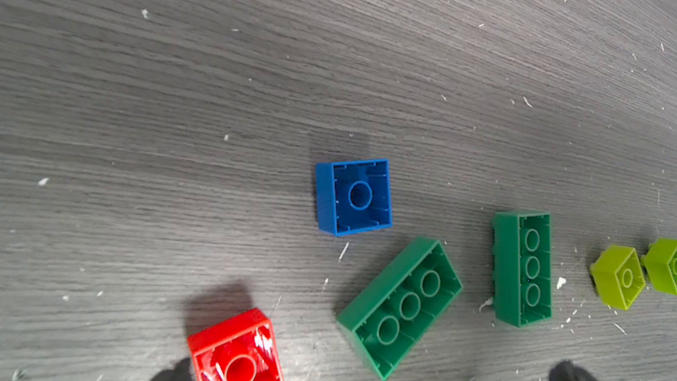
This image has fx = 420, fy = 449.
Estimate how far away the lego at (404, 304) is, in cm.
21.3
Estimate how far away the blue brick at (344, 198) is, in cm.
21.3
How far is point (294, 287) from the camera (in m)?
0.20
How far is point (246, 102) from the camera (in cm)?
19.4
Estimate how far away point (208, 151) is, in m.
0.18
